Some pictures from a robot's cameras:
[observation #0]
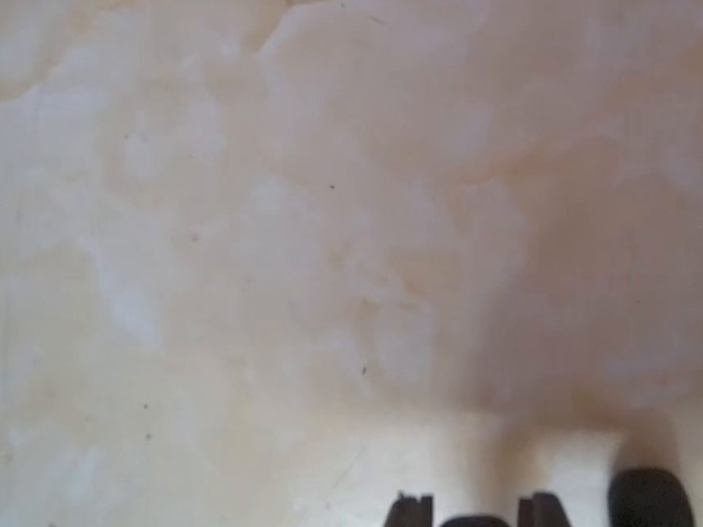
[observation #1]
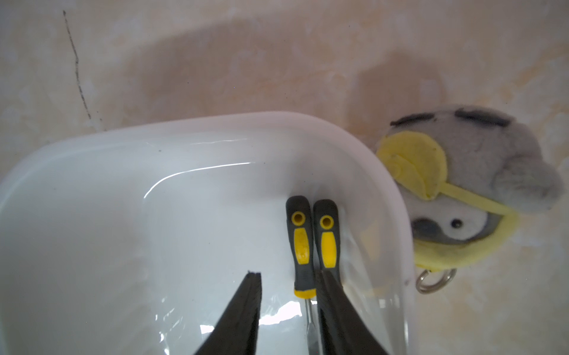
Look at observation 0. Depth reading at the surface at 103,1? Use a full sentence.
From the lens, the surface at 103,1 is about 13.2cm away.
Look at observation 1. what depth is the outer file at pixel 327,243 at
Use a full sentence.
The estimated depth of the outer file at pixel 327,243 from the camera is 12.4cm.
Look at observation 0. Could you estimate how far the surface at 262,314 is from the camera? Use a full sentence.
The depth of the surface at 262,314 is 13.0cm.
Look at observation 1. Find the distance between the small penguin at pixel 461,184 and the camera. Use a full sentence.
The depth of the small penguin at pixel 461,184 is 8.1cm.
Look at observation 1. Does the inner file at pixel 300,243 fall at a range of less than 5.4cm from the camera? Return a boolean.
false
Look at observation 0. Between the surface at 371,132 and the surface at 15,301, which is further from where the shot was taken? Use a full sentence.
As for the surface at 15,301 and the surface at 371,132, the farther away is the surface at 15,301.
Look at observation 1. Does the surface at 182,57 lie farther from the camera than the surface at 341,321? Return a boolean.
true
